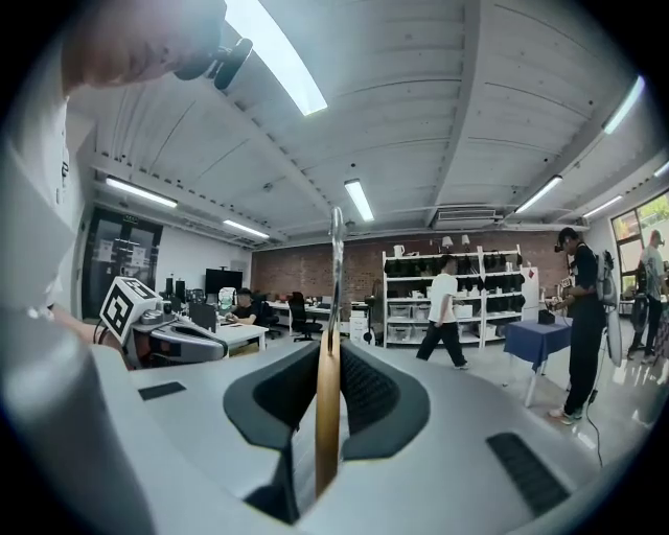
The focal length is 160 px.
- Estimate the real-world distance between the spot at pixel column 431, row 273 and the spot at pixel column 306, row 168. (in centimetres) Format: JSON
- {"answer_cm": 292.4}
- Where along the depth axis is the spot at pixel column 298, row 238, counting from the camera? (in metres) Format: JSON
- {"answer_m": 4.865}
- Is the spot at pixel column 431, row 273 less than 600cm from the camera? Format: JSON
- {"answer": true}
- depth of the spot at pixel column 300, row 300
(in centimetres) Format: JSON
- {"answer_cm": 342.1}
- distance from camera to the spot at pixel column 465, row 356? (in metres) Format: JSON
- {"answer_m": 2.056}
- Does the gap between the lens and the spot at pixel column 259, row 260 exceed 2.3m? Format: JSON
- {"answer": true}
